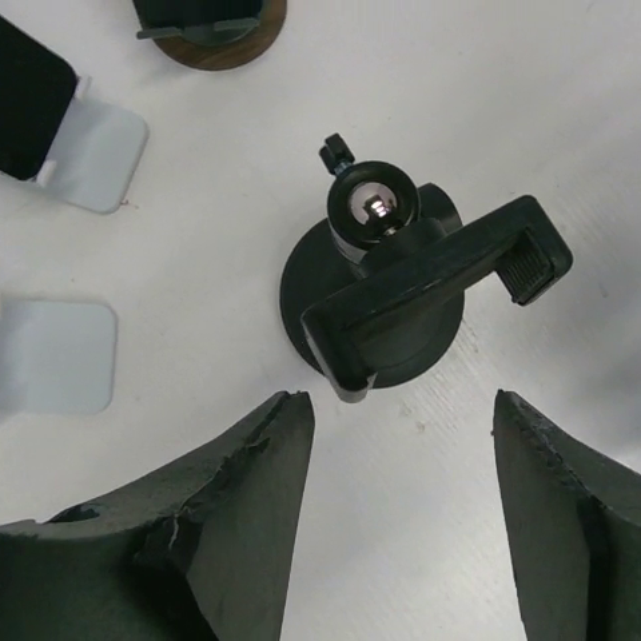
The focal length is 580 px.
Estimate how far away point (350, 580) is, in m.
0.348
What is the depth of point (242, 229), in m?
0.363
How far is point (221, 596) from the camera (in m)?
0.077
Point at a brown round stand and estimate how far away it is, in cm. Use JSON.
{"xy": [212, 59], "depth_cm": 36.6}
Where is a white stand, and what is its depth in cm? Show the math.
Pixel: (51, 341)
Edges: (45, 412), (54, 302)
Span in pixels = √((54 − 45)² + (412 − 302)²) = 110 px
Actual span ≈ 6.6 cm
Distance from the camera = focal length × actual span / span in pixels = 580 × 6.6 / 110 = 34.8 cm
